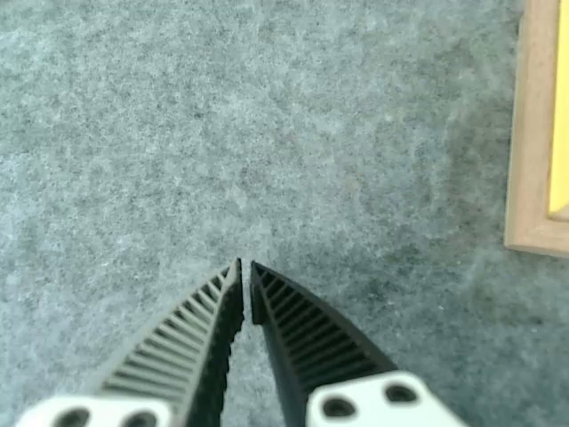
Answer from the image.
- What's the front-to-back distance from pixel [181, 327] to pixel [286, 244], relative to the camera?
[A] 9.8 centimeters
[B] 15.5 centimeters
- A
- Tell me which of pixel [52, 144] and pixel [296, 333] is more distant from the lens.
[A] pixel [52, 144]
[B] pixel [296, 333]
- A
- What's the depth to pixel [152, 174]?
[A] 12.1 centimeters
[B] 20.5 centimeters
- B
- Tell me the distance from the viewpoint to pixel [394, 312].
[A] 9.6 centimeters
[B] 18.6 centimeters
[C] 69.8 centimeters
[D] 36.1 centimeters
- B
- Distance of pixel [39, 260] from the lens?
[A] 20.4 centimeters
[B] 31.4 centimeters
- A
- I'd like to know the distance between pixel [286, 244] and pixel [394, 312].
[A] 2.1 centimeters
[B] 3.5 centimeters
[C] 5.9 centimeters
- C
